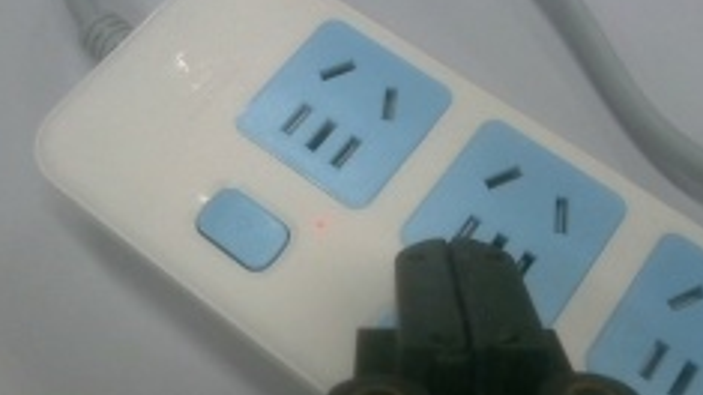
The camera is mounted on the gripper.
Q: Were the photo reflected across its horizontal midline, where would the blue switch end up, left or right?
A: Left.
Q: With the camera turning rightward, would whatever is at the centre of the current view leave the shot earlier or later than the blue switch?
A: Later.
